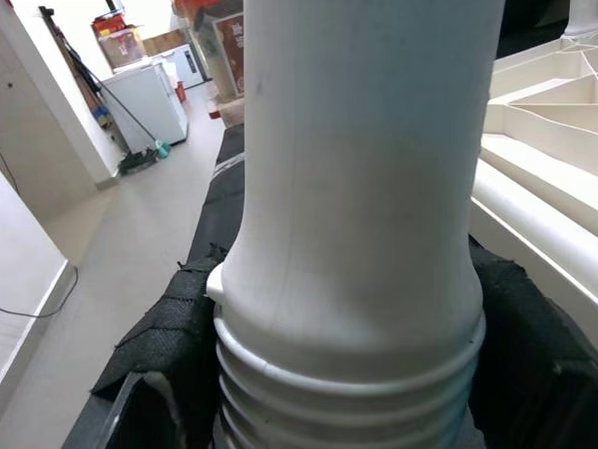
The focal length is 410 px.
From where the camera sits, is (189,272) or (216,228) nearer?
(189,272)

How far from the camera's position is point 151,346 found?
0.204ft

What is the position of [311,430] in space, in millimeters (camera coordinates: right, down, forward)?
(2, 31, 61)

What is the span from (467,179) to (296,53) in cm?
3.1

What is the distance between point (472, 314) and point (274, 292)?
0.03 metres

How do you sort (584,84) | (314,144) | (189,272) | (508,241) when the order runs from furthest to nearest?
(584,84) > (508,241) > (189,272) > (314,144)

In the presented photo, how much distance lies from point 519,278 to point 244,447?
0.192 feet

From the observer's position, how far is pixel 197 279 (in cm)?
7.7

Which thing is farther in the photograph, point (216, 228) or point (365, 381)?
point (216, 228)

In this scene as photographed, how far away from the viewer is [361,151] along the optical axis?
5.4 centimetres

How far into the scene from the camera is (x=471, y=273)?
6.5 centimetres

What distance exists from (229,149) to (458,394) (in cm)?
68.6

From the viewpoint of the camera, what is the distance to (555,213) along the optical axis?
26.9 centimetres

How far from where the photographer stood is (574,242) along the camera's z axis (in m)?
0.24

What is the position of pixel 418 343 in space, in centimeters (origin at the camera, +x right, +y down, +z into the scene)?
(1.8, 1.7, 5.9)

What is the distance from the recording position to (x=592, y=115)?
1.196 feet

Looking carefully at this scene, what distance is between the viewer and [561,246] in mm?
240

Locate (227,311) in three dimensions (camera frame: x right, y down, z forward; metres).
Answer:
(-0.012, 0.015, 0.068)

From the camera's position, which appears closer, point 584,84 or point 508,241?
point 508,241

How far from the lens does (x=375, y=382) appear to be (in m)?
0.06

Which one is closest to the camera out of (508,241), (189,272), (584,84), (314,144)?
(314,144)

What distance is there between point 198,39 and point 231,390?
1.12m
